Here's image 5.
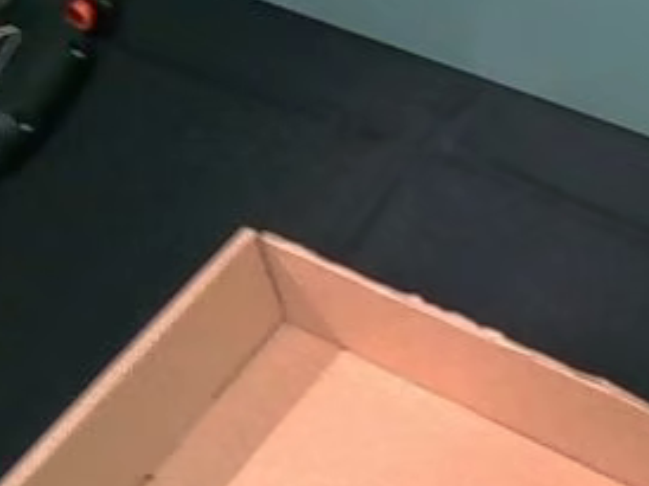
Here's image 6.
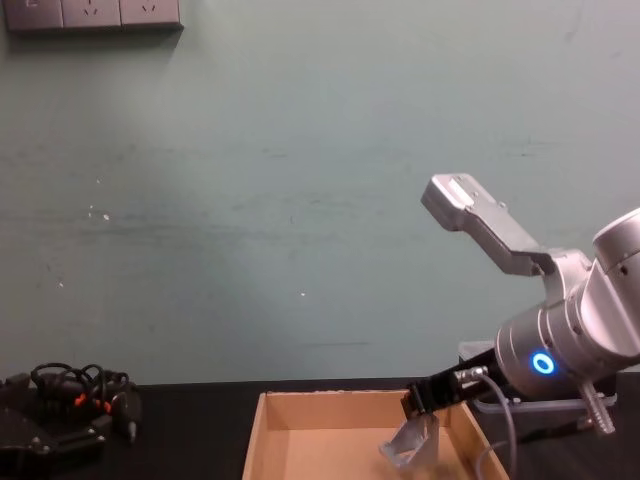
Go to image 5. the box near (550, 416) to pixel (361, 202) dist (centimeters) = 11.9
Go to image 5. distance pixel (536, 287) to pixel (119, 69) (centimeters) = 20.1
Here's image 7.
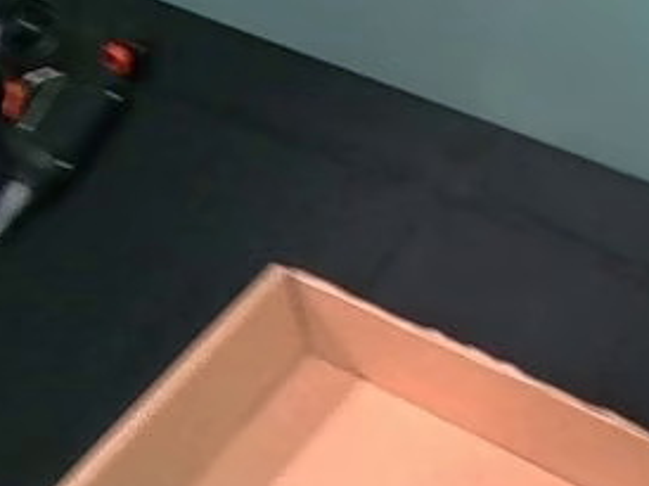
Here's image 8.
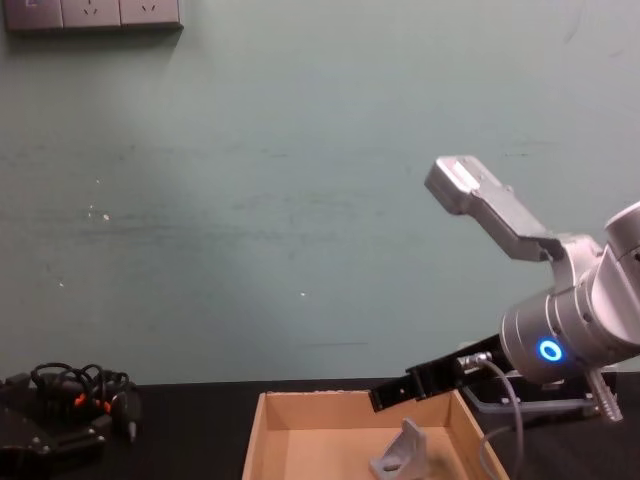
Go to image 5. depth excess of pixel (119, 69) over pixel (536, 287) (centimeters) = 10.5
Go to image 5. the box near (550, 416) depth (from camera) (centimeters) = 24.9
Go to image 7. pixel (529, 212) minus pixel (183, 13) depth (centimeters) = -11.7
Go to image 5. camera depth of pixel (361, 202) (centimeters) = 33.9
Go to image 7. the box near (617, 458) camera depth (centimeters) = 25.0
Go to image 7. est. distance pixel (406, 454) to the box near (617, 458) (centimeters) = 6.8
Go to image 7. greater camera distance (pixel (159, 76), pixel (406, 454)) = pixel (159, 76)
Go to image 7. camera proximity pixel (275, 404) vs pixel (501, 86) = pixel (275, 404)
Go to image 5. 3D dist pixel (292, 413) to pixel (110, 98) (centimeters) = 17.2
